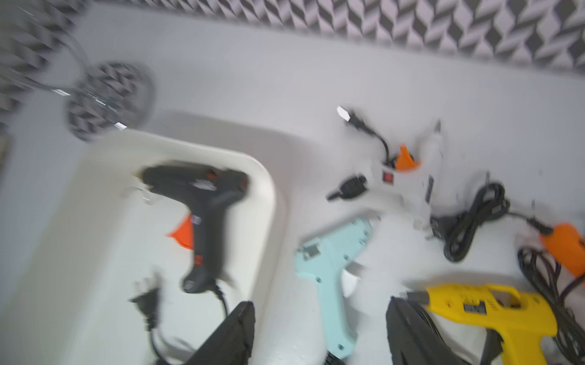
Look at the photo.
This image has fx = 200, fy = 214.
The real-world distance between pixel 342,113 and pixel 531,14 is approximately 242 mm.
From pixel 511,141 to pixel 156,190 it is 481 mm.
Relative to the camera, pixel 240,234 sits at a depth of 269 mm.
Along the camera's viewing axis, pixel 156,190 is 287 mm out.
